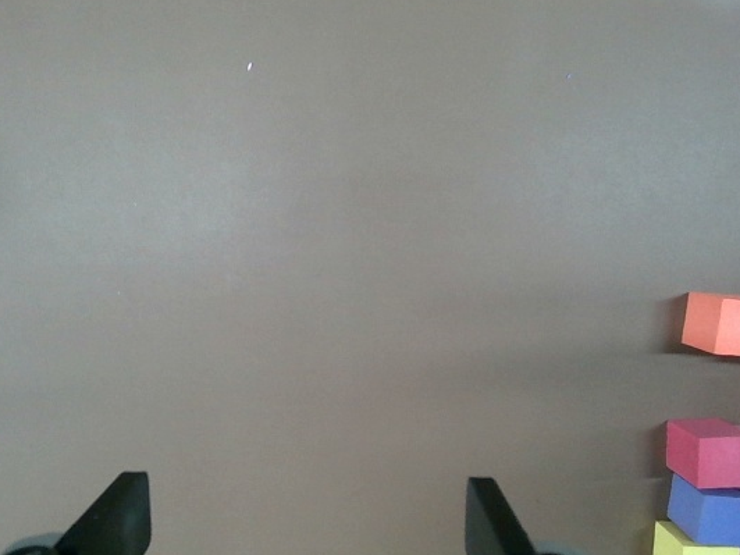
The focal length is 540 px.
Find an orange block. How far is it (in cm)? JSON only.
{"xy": [729, 324], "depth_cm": 57.3}
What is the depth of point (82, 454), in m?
0.672
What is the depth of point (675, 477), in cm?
65.3
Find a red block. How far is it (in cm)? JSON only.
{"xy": [710, 452], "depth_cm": 59.4}
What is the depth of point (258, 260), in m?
0.638
